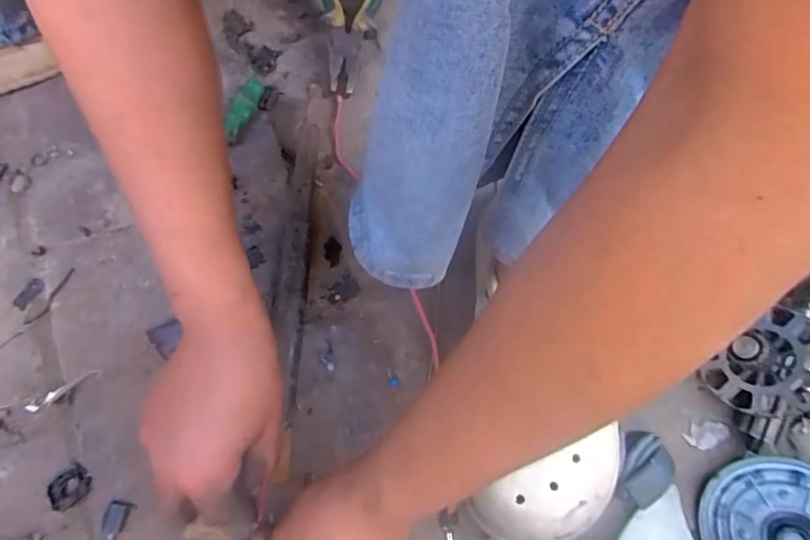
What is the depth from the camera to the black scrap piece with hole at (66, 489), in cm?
39.0
